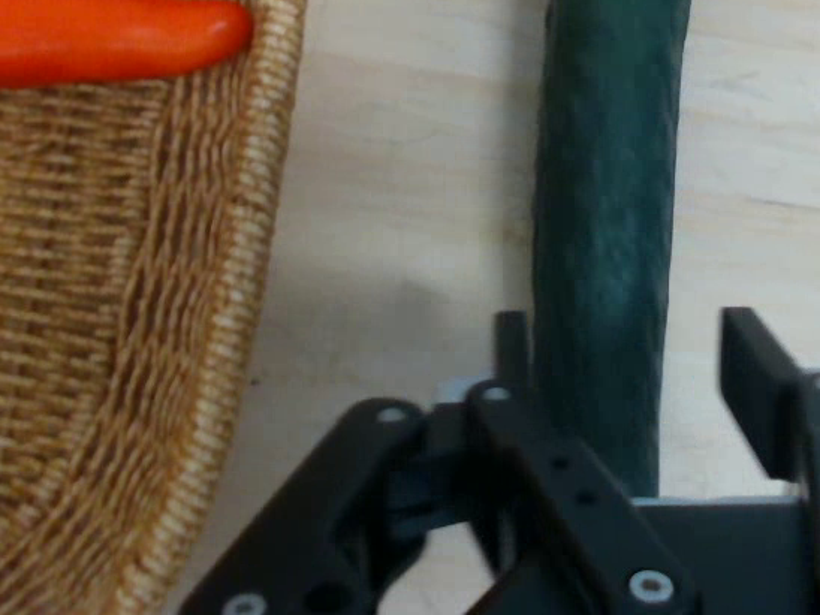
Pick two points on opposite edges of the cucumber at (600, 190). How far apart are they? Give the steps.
True size ≈ 3.5 cm
Opposite edges: (536, 186), (671, 196)
Size in pixels = √((671 - 536)² + (196 - 186)²) = 135 px
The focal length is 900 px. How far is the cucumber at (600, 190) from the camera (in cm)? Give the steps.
Distance from the camera = focal length × true size / size in pixels = 900 × 3.5 / 135 = 23.3 cm
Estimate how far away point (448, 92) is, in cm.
27.2
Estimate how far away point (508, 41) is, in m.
0.276
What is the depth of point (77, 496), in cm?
23.8
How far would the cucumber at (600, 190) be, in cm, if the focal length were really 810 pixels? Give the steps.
Distance from the camera = focal length × true size / size in pixels = 810 × 3.5 / 135 = 21.0 cm
